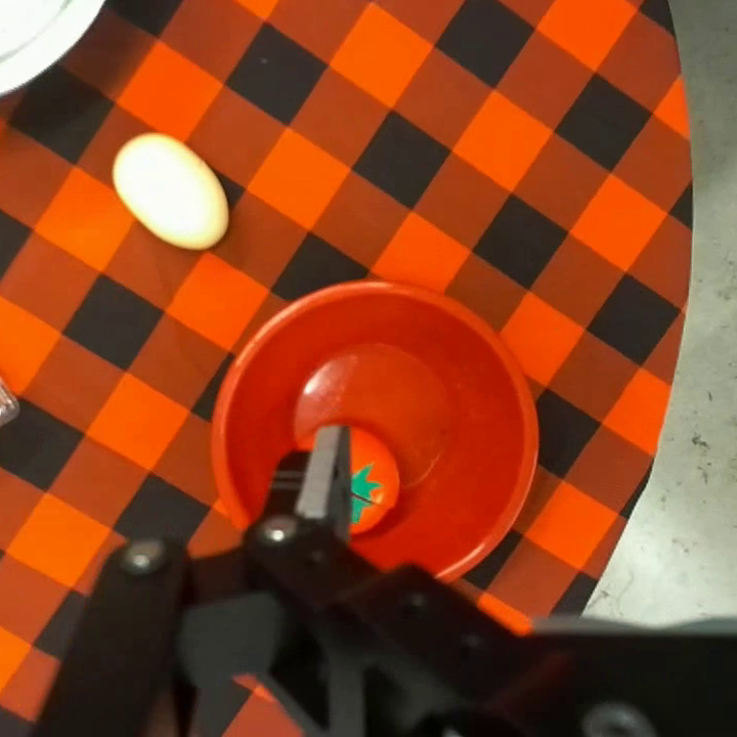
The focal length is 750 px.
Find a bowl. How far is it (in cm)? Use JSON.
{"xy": [464, 408], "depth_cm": 41.8}
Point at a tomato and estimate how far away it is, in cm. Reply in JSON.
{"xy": [377, 481], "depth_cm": 40.1}
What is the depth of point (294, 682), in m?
0.115
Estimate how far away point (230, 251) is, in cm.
41.2
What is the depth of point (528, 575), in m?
0.446
